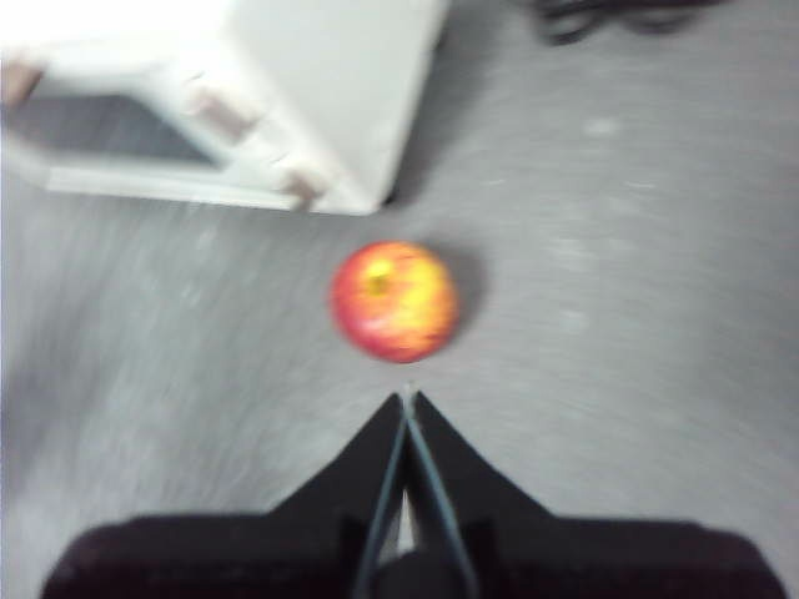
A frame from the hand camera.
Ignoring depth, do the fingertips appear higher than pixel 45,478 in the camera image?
yes
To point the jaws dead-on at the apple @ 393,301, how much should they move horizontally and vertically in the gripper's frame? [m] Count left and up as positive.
[0.008, -0.047]
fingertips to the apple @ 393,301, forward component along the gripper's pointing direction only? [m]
0.188
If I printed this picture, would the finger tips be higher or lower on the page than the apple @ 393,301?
lower
